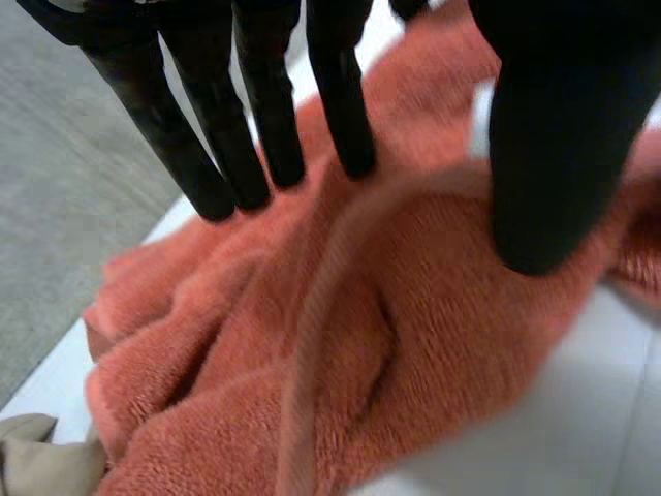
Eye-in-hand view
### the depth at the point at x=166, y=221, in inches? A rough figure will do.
21 inches

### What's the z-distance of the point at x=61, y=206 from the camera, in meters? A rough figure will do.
0.47 meters

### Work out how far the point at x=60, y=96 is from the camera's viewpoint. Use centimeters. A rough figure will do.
47 centimeters

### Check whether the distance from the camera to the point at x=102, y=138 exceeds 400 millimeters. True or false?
True

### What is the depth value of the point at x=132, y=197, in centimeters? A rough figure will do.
52 centimeters

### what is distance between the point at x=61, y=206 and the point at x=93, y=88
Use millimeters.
148 millimeters

